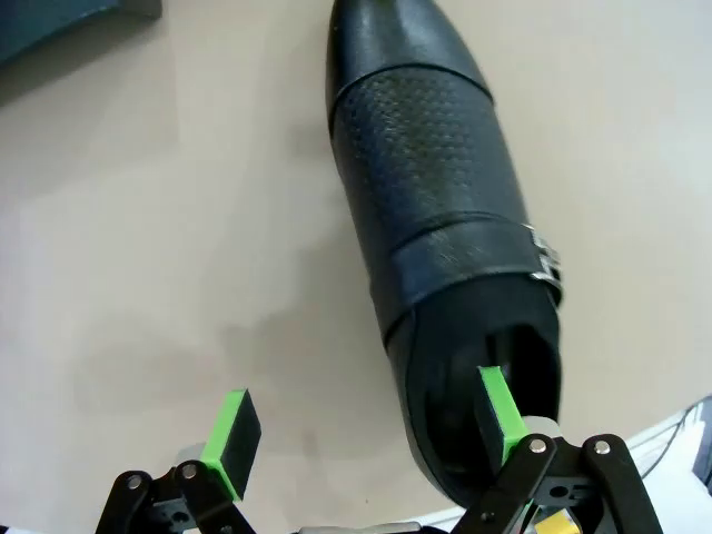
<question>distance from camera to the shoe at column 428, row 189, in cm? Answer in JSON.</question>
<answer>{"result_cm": 14}</answer>
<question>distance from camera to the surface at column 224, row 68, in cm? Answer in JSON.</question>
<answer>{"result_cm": 19}</answer>
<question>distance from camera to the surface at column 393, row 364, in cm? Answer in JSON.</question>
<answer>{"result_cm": 15}</answer>
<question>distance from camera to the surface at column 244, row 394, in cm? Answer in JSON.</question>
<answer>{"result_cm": 13}</answer>
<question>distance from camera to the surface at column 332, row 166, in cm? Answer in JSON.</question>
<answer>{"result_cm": 20}</answer>
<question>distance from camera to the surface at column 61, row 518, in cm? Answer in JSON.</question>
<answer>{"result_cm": 24}</answer>
